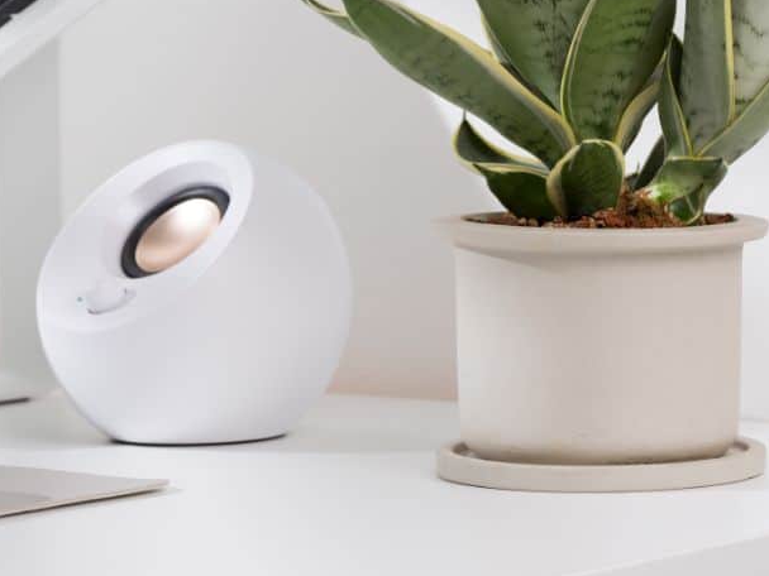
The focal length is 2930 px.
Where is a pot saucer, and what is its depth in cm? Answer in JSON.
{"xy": [601, 474], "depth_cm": 106.6}
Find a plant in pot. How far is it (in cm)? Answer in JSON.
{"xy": [588, 87], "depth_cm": 109.1}
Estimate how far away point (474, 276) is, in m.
1.11
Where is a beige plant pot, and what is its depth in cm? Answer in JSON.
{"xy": [597, 341], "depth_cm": 107.8}
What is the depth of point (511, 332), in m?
1.09
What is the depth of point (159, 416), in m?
1.19
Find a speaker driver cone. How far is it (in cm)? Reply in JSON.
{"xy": [172, 230], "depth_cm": 124.4}
